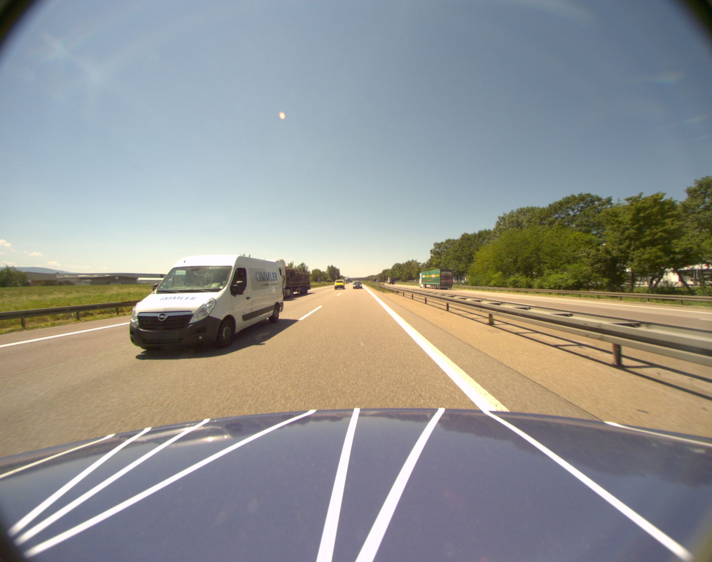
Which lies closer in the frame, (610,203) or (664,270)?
(664,270)

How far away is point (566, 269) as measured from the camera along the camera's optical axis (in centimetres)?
3224

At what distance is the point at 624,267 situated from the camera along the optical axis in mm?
25768

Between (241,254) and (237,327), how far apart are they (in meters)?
37.5

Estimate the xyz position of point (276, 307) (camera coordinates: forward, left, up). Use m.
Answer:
(10.21, 3.31, -0.98)

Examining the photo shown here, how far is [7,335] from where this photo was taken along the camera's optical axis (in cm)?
932

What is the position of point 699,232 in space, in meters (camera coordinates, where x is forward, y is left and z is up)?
(28.71, -39.26, 5.86)

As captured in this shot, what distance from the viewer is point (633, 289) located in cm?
2366

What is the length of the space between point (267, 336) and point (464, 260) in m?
79.5

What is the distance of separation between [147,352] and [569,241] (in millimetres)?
45310

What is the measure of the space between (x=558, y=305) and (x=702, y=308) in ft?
27.9

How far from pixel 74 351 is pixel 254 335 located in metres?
4.49

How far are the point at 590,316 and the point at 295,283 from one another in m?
24.7

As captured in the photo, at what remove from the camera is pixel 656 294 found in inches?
852

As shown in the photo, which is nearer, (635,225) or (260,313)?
(260,313)

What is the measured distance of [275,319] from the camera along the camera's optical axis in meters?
9.67

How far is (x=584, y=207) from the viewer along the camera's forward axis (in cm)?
4628

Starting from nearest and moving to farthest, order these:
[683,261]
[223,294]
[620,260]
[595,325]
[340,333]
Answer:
[223,294], [340,333], [595,325], [683,261], [620,260]

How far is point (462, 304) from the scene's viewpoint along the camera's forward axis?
9293 mm

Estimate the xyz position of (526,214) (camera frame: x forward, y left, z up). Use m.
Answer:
(58.65, -39.56, 16.32)

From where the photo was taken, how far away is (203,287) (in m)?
7.49

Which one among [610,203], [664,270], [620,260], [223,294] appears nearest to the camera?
[223,294]

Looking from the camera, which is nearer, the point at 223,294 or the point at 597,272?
the point at 223,294
